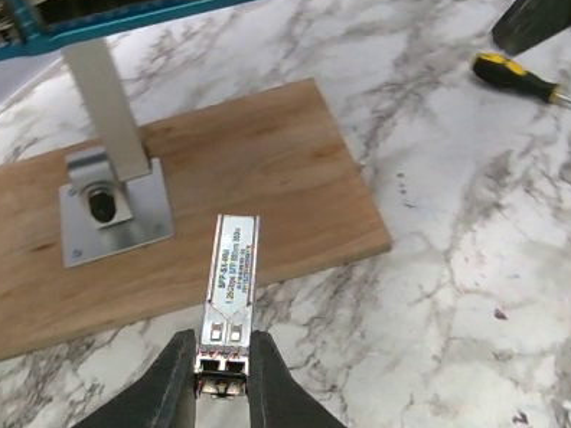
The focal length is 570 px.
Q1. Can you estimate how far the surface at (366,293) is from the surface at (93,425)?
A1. 0.378 m

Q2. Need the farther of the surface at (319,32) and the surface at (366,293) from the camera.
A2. the surface at (319,32)

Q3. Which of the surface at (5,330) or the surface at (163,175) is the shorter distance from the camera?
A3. the surface at (5,330)

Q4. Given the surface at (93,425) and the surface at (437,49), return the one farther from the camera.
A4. the surface at (437,49)

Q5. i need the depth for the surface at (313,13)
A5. 0.691 m

